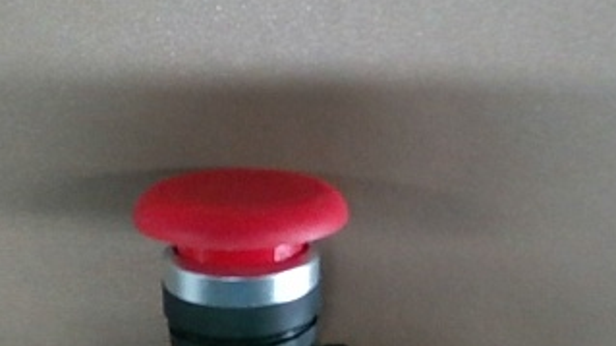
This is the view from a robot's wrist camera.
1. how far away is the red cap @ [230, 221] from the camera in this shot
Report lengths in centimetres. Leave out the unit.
13.0
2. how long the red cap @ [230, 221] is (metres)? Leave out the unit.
0.038
